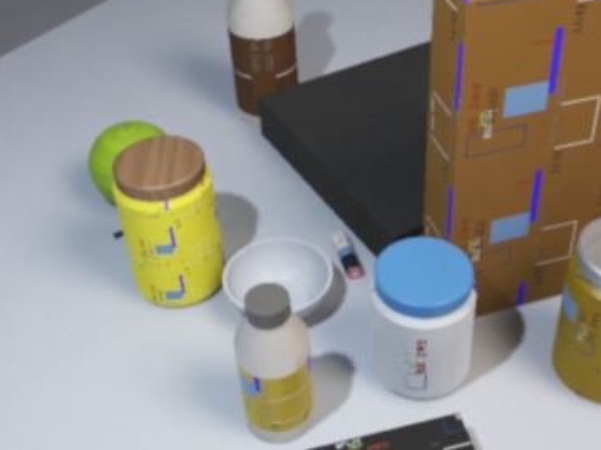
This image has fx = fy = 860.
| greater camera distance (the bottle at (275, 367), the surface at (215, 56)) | The surface at (215, 56). |
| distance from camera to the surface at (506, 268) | 67.9 cm. |
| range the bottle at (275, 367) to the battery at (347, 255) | 20.0 cm. |
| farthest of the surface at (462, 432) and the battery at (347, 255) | The battery at (347, 255). |
